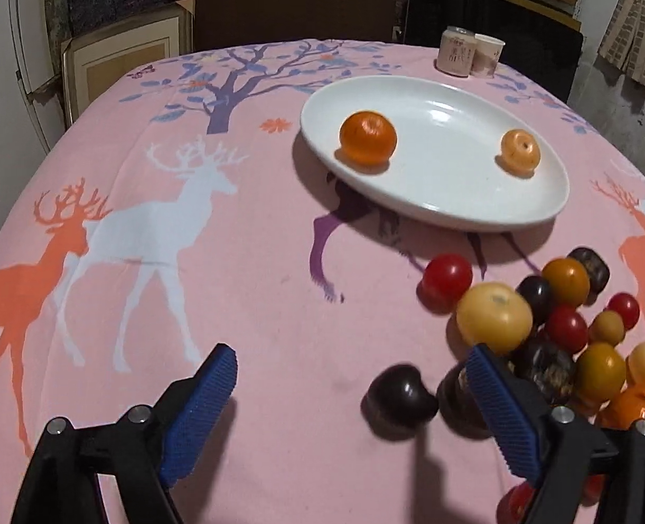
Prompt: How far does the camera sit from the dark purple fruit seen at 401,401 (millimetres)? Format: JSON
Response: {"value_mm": 128}

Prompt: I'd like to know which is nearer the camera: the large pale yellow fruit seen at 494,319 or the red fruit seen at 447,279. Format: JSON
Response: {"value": "large pale yellow fruit"}

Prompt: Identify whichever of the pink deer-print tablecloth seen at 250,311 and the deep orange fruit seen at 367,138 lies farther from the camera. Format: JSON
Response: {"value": "deep orange fruit"}

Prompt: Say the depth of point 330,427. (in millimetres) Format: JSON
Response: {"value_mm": 140}

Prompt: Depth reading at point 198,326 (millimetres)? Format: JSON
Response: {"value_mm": 169}

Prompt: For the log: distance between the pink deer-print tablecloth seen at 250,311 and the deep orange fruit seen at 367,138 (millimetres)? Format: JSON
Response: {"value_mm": 152}

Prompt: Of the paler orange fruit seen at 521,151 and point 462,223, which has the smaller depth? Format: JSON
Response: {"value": "point 462,223"}

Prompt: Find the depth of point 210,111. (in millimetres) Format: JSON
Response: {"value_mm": 341}

